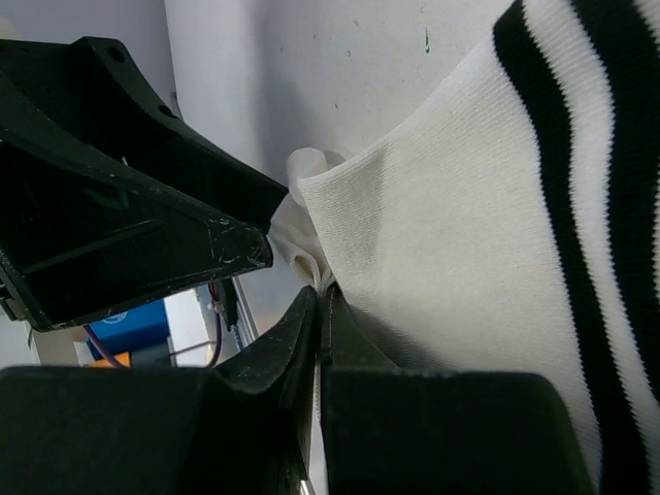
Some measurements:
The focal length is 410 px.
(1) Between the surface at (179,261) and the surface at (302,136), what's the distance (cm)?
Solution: around 5.9 cm
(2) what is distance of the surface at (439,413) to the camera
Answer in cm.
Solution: around 3.2 cm
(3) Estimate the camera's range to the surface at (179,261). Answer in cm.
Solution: around 13.7 cm
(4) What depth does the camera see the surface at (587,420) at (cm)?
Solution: around 6.2 cm
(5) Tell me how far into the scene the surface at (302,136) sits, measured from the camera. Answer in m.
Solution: around 0.137 m
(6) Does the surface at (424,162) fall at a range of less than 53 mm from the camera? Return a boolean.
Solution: false
